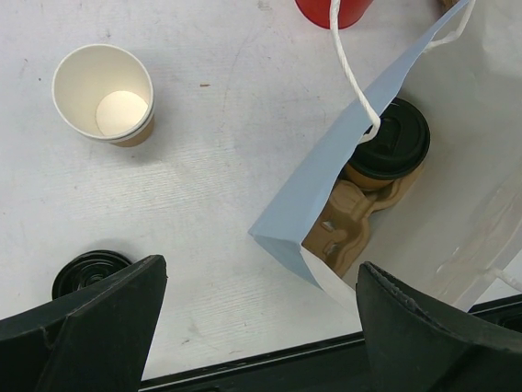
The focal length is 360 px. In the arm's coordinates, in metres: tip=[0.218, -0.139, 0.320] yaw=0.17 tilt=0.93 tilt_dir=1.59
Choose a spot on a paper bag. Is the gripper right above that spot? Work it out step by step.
Paper bag: at (489, 89)
Where the gripper would land: (221, 245)
Error right in the image: about 0.202 m
Error up in the image: about 0.133 m
Image right, in the arm's axes = (cos(yaw), sin(yaw)) = (cos(0.17), sin(0.17)) = (0.986, 0.169)
Image up, in the arm's axes = (-sin(yaw), cos(yaw)) = (-0.169, 0.986)
Move = error right * image right + error up * image up = 0.202 * (0.986, 0.169) + 0.133 * (-0.169, 0.986) = (0.177, 0.165) m
New position = tip + move = (0.218, -0.139) + (0.177, 0.165) = (0.395, 0.026) m
Distance to move = sqrt(0.177^2 + 0.165^2) = 0.242 m
Lined up (within 0.02 m)? 0.242 >= 0.02, so no
